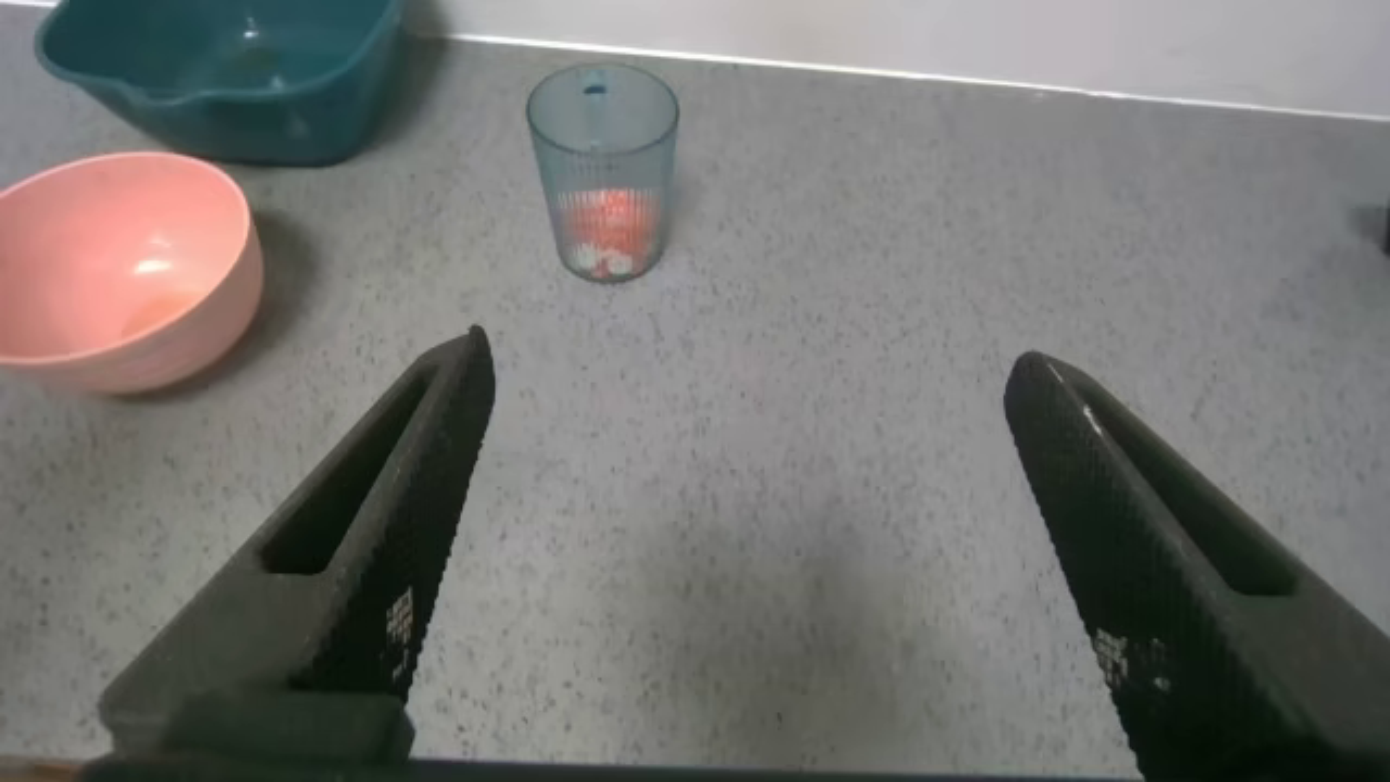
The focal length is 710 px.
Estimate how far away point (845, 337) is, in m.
0.447
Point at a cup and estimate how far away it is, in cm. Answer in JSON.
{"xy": [602, 168], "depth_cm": 37.6}
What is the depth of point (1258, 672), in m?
0.068
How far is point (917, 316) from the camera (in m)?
0.460
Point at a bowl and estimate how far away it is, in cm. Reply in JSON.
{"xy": [114, 266], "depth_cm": 41.3}
